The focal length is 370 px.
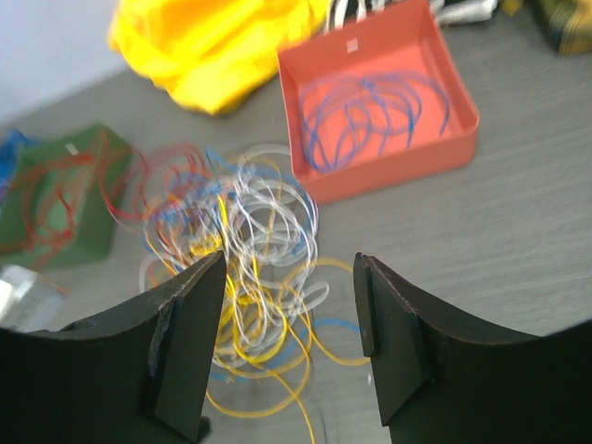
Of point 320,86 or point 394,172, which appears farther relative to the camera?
point 320,86

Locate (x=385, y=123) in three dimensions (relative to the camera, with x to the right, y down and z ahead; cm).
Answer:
(10.6, -11.7, 43.1)

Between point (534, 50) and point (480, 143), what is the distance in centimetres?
13.3

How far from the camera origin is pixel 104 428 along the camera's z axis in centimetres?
6.5

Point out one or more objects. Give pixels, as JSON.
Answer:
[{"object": "cables", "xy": [249, 250]}]

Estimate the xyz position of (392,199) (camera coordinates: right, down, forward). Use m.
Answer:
(0.103, -0.024, 0.390)

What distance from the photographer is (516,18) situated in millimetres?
428

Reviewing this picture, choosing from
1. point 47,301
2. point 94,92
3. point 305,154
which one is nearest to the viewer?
point 47,301

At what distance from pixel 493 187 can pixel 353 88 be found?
216 mm

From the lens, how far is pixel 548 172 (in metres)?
0.34

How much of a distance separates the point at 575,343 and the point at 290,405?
13.54 inches

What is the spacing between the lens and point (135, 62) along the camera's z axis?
0.56 metres

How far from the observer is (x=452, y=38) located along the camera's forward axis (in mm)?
449

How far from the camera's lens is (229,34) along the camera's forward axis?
1.686 feet

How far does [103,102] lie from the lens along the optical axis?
2.222 feet

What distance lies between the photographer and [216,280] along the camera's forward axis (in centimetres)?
13.3

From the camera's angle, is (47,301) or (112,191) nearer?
(47,301)

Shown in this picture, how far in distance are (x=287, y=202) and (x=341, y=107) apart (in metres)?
0.14
